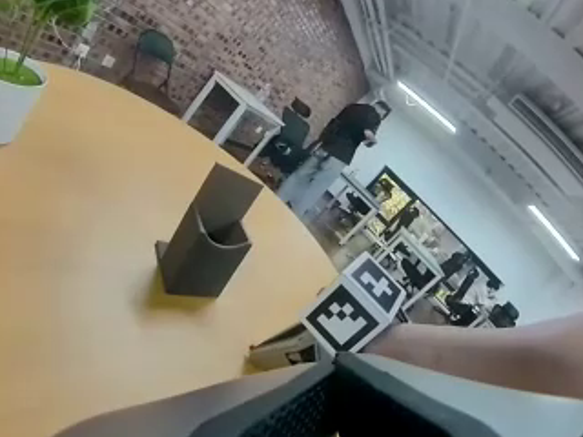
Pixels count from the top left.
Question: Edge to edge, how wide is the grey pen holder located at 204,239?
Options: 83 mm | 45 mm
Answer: 83 mm

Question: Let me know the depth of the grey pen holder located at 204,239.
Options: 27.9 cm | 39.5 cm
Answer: 27.9 cm

